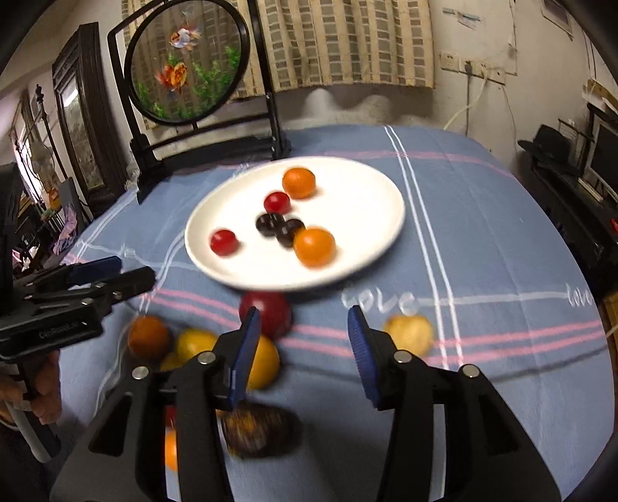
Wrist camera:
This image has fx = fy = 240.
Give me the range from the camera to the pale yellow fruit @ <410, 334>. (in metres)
0.136 metres
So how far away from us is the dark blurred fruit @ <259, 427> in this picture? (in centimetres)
11.3 centimetres
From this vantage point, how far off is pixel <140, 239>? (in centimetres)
31.9 centimetres
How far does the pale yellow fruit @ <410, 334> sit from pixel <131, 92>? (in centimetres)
63.6 centimetres
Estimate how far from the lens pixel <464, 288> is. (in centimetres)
17.6 centimetres
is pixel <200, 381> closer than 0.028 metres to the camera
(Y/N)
N
